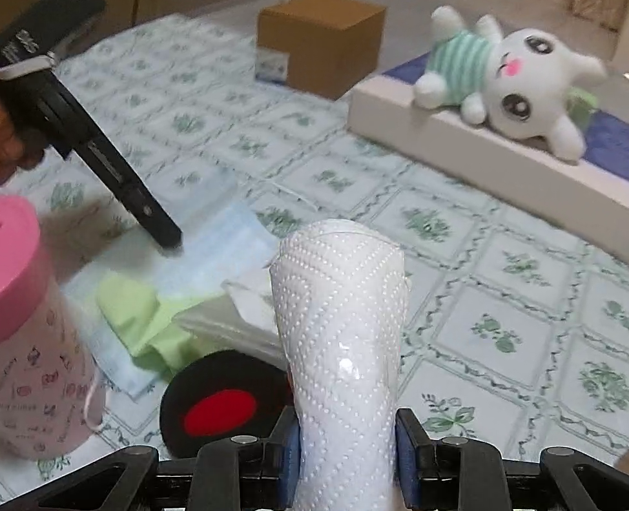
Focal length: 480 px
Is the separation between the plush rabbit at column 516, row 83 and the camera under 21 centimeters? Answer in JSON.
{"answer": false}
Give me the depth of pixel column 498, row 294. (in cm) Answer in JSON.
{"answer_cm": 37.1}
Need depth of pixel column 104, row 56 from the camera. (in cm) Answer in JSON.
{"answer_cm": 67.9}
